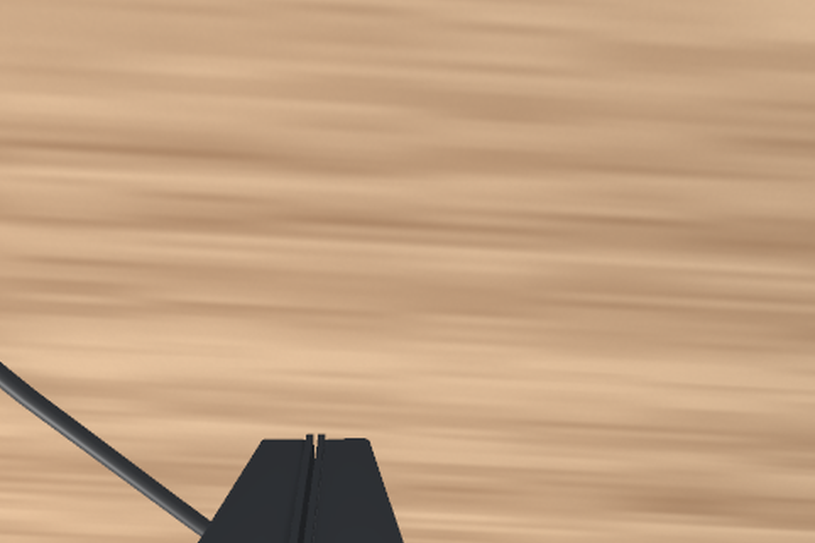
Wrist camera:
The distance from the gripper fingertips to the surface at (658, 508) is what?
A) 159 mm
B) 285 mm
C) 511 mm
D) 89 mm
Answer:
D
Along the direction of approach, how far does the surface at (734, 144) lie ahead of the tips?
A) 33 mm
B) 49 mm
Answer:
A
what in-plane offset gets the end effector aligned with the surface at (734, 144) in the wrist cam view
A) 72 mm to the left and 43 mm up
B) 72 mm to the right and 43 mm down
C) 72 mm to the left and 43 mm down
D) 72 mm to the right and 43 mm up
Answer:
D
